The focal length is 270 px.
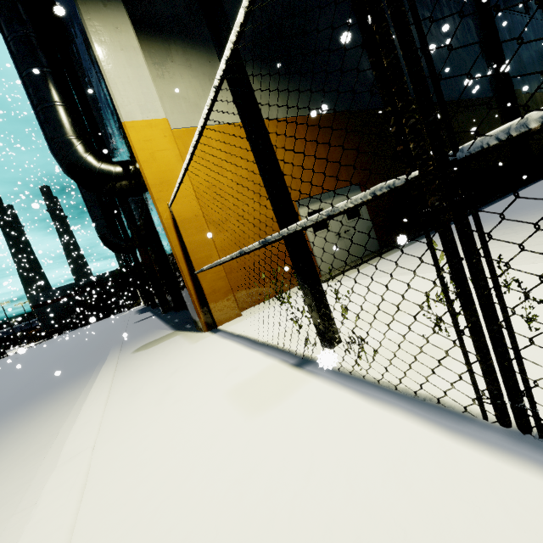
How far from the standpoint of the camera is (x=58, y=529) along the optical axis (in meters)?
1.77

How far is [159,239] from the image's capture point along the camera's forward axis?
491 inches

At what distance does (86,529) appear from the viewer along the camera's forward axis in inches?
68.2

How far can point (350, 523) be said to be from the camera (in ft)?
3.95

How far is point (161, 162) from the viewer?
6.15 meters

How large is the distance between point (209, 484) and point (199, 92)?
330 inches

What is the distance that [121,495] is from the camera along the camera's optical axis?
1.92m

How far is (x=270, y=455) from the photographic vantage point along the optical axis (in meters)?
1.79

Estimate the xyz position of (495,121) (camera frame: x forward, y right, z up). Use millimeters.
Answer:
(14641, 12056, 8075)

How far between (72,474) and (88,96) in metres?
17.2

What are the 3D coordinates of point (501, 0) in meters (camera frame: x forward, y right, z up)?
(16.44, 13.89, 16.41)

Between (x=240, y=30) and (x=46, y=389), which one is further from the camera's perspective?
(x=46, y=389)

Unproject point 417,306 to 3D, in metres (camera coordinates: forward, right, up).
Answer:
(3.32, 1.78, -0.43)

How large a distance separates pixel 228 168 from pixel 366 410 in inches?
273

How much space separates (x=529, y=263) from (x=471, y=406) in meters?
3.41

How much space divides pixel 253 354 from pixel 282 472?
2139mm

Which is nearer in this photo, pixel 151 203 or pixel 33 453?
pixel 33 453

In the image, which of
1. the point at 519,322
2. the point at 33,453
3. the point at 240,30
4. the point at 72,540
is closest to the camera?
the point at 72,540

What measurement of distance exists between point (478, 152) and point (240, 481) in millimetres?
2122

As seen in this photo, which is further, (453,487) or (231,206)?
(231,206)

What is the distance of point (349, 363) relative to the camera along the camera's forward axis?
2.57 meters

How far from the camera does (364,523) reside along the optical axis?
3.92 ft

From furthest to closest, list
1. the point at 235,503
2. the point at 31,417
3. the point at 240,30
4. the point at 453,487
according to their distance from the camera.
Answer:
the point at 31,417 → the point at 240,30 → the point at 235,503 → the point at 453,487
